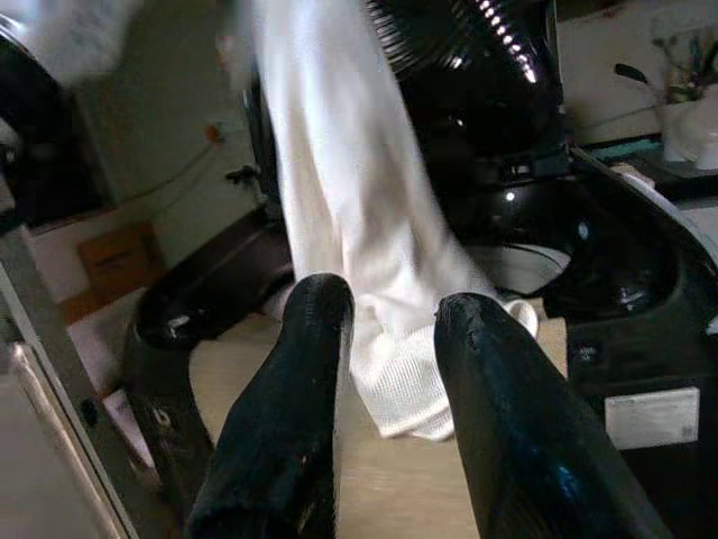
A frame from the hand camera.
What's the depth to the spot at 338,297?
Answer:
about 92 mm
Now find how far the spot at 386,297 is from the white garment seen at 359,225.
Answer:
about 62 mm
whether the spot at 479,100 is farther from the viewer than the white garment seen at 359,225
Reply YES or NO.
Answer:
YES
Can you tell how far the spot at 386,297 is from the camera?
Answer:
about 366 mm
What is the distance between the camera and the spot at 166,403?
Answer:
about 466 mm
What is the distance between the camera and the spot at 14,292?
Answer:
about 491 mm
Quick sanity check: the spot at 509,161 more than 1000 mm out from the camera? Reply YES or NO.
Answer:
NO
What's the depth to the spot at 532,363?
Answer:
about 70 mm
